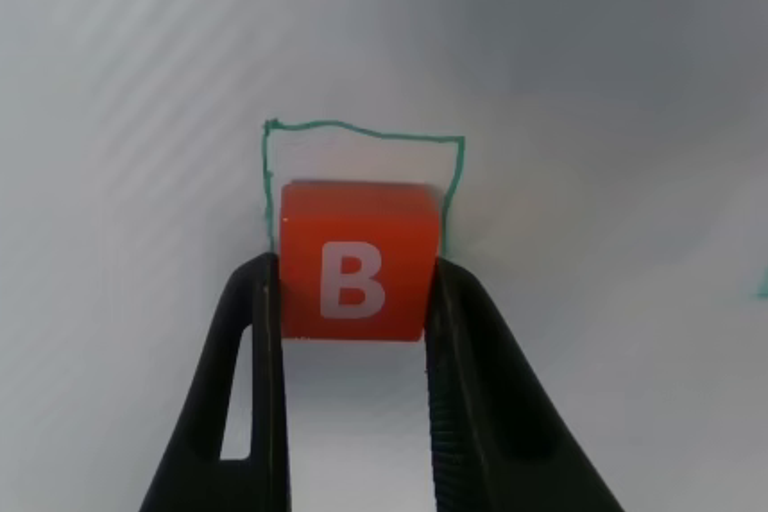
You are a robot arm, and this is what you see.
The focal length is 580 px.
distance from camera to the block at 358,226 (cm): 11.1
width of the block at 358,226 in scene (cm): 3.1
